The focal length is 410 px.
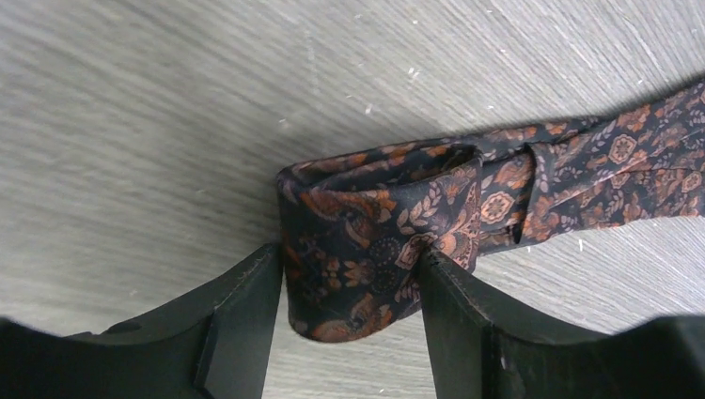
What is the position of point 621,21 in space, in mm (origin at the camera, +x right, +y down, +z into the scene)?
(133, -88, 198)

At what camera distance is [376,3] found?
138mm

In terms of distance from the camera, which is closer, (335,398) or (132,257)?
(132,257)

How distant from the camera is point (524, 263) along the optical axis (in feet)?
0.75

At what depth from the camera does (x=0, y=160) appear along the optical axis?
10.5 centimetres

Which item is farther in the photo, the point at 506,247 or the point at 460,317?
the point at 506,247

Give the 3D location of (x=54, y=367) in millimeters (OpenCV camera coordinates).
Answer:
(-31, 18, 42)

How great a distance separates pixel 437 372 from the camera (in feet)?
0.38

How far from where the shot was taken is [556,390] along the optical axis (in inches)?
2.03

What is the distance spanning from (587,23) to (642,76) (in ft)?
0.20

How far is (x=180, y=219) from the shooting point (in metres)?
0.13

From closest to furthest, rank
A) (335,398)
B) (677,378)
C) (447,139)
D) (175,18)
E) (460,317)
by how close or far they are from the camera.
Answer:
(677,378) < (460,317) < (175,18) < (447,139) < (335,398)

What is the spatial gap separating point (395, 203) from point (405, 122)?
0.145 feet

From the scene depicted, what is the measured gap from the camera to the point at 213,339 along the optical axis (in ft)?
0.26

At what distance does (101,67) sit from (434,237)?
0.373 ft

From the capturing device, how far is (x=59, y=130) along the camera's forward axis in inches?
4.29

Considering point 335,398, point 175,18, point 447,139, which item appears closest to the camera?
point 175,18

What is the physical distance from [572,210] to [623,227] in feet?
0.26

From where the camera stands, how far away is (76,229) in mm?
119

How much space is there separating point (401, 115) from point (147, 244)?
10.1 cm

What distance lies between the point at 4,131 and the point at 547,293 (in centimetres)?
26.7

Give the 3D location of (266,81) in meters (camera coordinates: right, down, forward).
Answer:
(-0.027, -0.038, 0.130)

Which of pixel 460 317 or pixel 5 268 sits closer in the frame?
pixel 460 317
